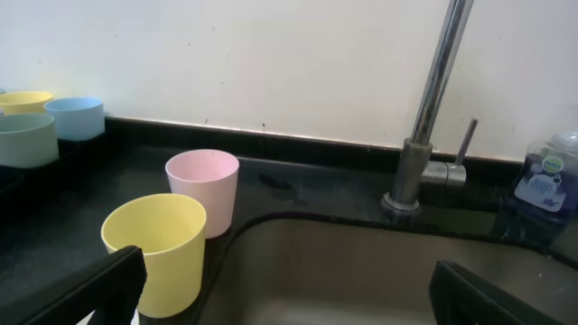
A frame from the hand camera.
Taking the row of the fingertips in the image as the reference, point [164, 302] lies below it.
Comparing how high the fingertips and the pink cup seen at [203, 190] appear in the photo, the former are lower.
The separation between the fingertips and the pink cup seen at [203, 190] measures 8.5 in.
